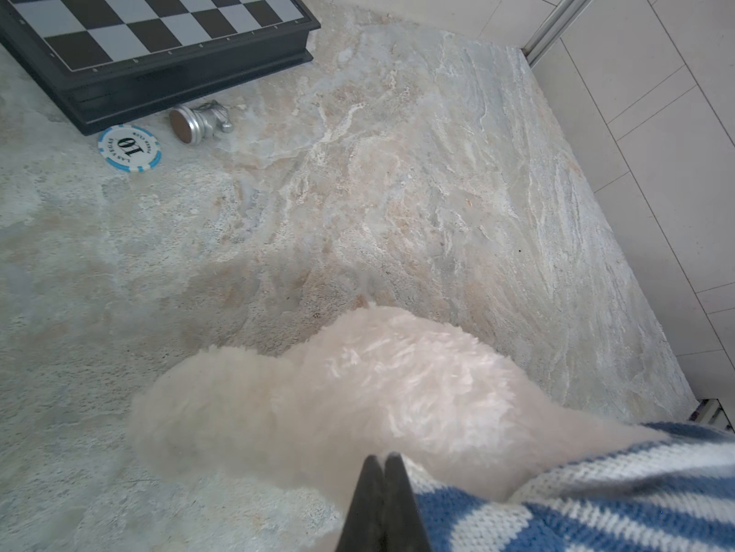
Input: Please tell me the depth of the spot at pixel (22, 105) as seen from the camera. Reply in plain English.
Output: About 249 millimeters.
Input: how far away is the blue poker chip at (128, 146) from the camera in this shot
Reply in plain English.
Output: That's 265 millimeters.
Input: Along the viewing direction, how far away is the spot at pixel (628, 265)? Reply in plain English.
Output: I'd say 548 millimeters.
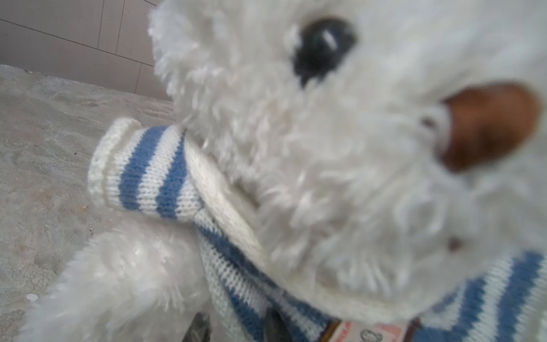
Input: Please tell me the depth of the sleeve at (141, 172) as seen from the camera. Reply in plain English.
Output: About 81 millimeters.
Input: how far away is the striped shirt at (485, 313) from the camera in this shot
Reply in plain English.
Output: That's 99 millimeters.
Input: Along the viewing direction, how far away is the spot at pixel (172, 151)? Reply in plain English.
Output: I'd say 85 millimeters.
